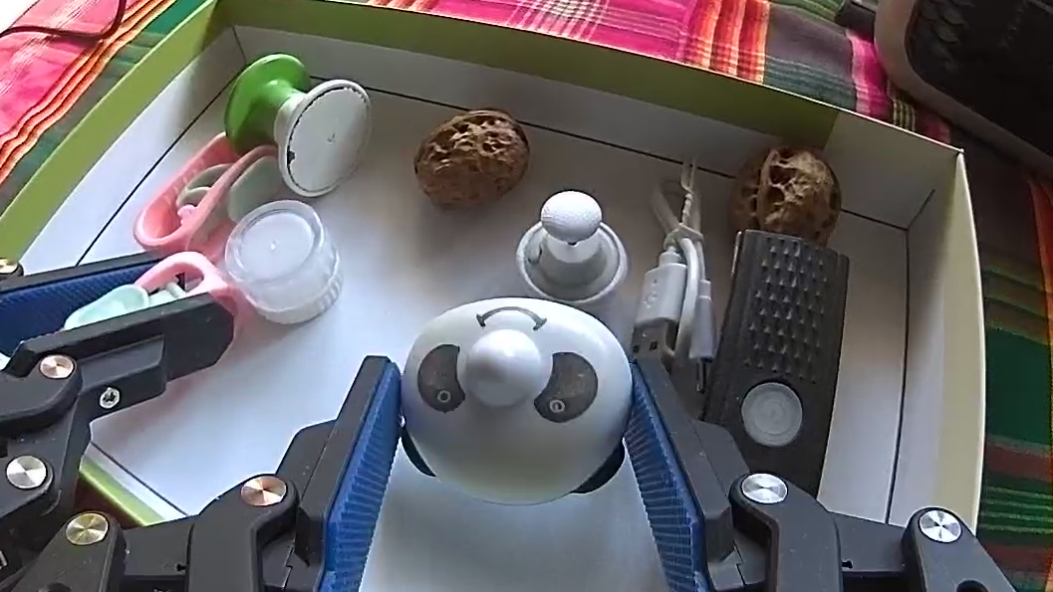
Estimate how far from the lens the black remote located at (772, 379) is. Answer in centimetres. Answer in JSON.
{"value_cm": 11}
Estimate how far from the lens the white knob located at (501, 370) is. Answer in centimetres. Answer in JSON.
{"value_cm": 11}
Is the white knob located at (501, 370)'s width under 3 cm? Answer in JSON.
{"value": true}
